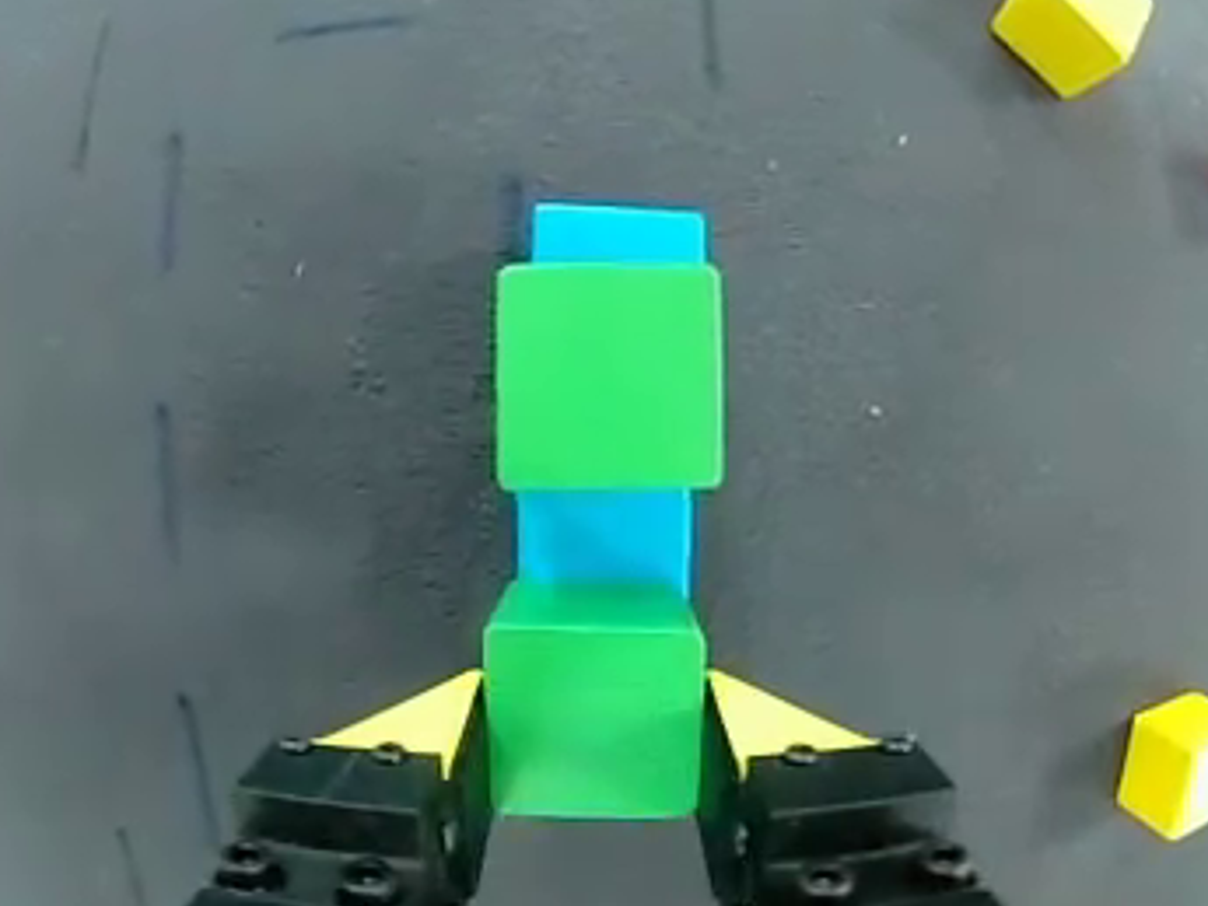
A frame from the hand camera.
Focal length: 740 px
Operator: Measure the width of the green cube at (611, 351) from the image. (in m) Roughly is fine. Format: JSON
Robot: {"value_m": 0.03}
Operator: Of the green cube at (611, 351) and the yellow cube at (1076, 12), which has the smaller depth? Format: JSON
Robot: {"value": "green cube"}
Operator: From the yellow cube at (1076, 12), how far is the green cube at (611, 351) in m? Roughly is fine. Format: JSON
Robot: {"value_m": 0.15}
